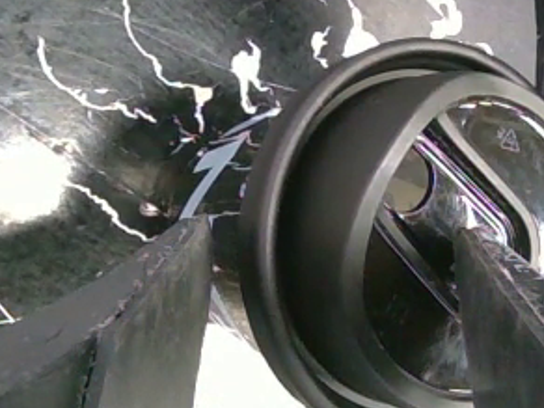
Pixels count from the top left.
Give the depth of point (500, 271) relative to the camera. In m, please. That's 0.114 metres.
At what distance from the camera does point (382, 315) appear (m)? I'd estimate 0.140 metres.
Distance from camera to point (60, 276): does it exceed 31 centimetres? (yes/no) no
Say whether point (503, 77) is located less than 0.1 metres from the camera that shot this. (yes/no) no
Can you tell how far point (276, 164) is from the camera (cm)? Maybe 13.8 centimetres.
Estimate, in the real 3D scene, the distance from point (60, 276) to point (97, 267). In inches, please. It comes to 0.4 inches.
